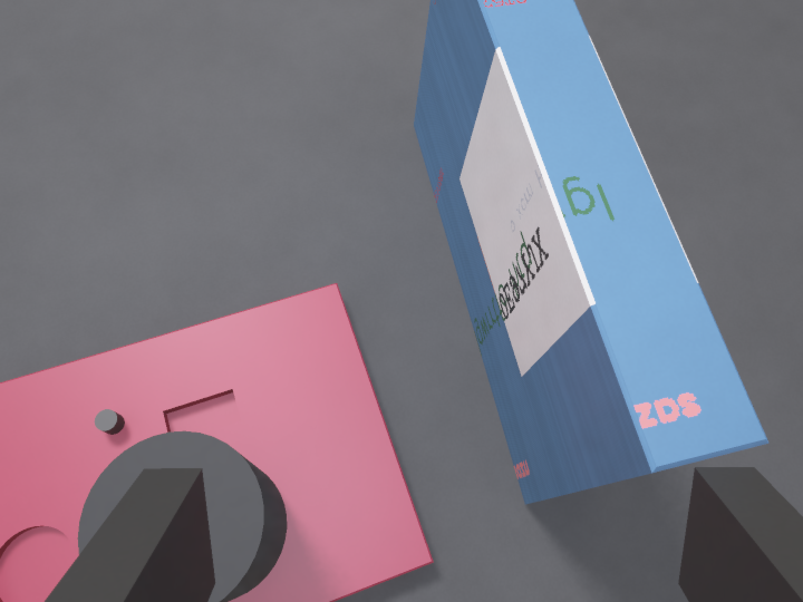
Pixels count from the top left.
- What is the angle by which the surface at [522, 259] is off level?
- 90°
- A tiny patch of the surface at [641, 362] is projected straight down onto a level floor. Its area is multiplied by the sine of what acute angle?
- 90°
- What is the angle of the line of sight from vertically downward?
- 22°
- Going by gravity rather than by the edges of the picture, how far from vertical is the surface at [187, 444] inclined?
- 90°
